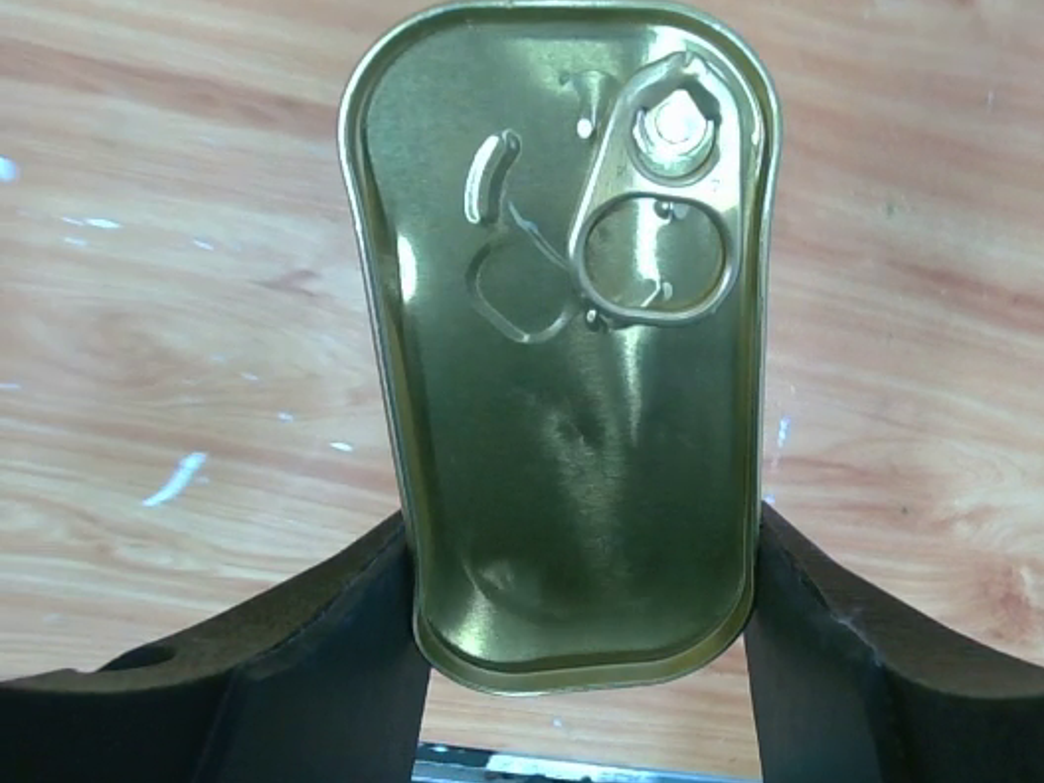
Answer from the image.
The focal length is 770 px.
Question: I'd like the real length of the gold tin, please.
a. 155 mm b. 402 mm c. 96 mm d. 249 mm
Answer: c

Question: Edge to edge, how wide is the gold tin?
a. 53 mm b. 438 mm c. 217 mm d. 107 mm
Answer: a

